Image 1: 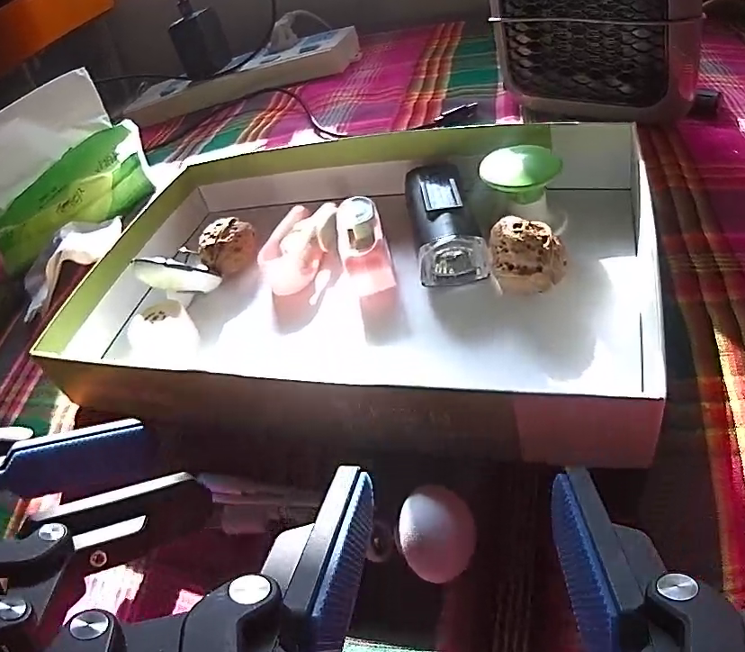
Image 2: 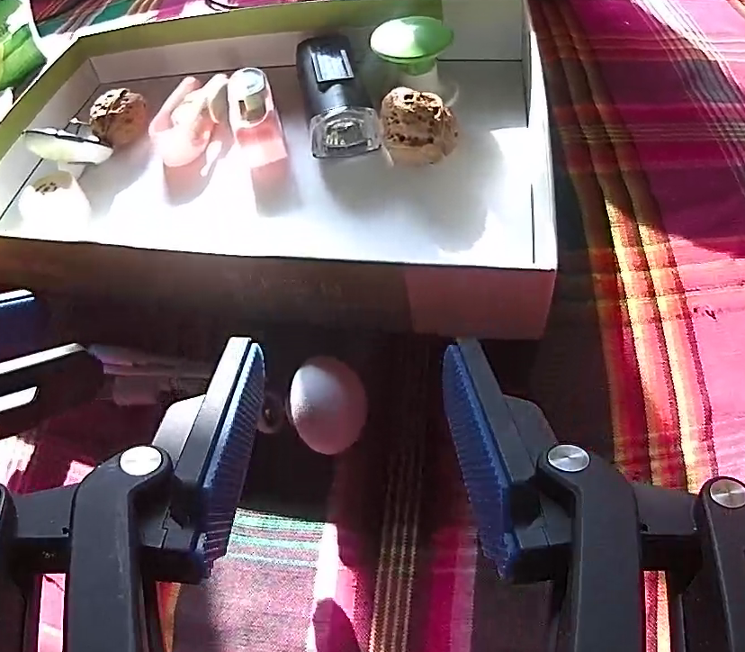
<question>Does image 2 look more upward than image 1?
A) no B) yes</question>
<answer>A</answer>
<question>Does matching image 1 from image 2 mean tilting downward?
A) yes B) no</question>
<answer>B</answer>
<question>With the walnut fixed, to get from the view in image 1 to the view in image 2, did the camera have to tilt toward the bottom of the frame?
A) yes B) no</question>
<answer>A</answer>
